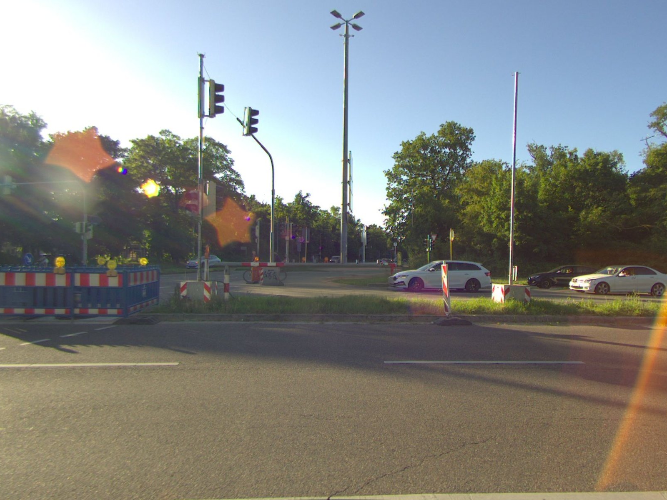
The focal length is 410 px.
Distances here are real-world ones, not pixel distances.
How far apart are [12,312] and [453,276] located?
52.1 ft

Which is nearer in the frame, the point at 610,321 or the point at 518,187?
the point at 610,321

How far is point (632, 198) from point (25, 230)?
62821mm

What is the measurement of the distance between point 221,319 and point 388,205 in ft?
170

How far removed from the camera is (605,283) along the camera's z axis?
753 inches

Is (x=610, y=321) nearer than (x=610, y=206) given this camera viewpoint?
Yes

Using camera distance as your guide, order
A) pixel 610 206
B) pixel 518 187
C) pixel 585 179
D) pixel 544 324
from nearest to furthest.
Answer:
pixel 544 324 → pixel 518 187 → pixel 610 206 → pixel 585 179

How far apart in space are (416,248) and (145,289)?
1538 inches

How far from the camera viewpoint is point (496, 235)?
36.8 m

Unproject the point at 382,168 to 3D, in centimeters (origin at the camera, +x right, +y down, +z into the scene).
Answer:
(716, -1148, 6026)

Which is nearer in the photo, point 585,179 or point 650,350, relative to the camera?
point 650,350

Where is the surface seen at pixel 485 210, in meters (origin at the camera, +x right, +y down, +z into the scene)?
(13.75, -3.44, 36.81)

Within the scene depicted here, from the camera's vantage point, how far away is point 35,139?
48.9m

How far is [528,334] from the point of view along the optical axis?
298 inches

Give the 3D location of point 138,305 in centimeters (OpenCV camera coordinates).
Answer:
(-450, 124, 959)

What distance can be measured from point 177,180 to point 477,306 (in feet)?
200

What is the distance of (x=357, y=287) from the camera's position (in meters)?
10.3

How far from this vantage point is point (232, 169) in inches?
2948

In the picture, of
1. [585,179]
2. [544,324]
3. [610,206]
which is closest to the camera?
[544,324]

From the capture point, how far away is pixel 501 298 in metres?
10.4

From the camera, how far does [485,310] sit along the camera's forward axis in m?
9.66

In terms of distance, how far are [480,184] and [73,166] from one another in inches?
1785

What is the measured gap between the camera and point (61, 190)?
1883 inches
